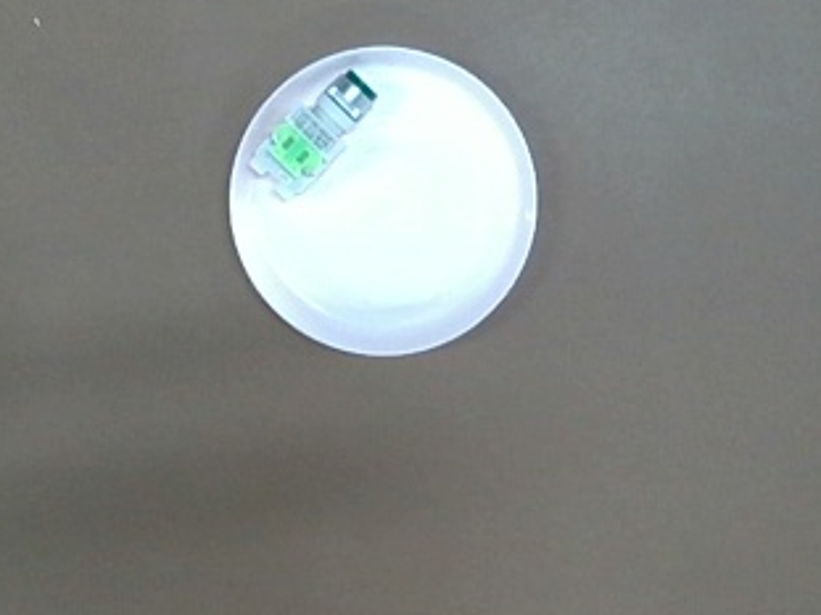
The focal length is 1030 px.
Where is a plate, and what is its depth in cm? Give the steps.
Position in the image: (407, 238)
Edges: (230, 201), (537, 201)
Span in the image = 537 − 230 = 307 px
Actual span ≈ 18.4 cm
Depth = focal length × actual span ÷ span in the image = 1030 × 18.4 ÷ 307 = 61.7 cm
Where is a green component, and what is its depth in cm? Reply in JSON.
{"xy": [296, 154], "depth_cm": 59.8}
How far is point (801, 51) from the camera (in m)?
0.607
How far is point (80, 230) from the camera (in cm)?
63.9
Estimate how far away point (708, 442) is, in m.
0.637
